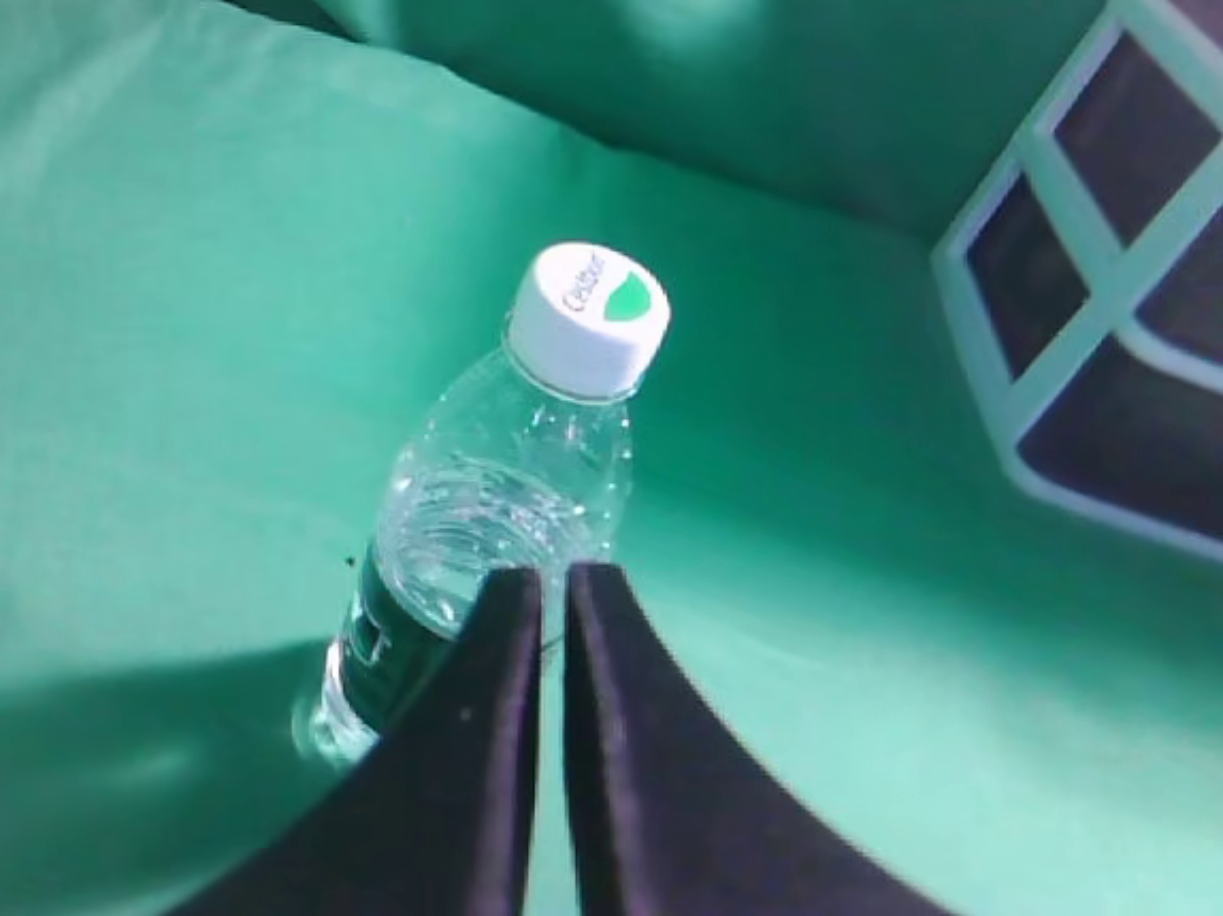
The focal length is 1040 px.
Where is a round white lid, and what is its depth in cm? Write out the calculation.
Location: (591, 309)
Edges: (520, 287), (655, 355)
Size in pixels = √((655 - 520)² + (355 - 287)²) = 151 px
Actual size ≈ 3.2 cm
Depth = focal length × actual size / size in pixels = 1040 × 3.2 / 151 = 22.0 cm
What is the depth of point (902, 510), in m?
0.497
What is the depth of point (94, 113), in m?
0.535
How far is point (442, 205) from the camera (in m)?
0.572
